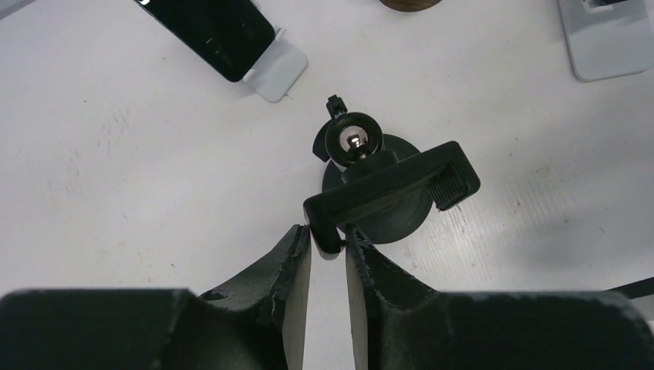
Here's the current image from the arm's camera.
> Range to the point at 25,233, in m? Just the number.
0.434
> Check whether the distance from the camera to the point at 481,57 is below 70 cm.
Yes
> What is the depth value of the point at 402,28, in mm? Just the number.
356
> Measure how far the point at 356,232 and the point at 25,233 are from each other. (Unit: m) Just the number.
0.516
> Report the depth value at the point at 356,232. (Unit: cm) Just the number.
12.6
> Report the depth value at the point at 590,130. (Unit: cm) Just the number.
30.8
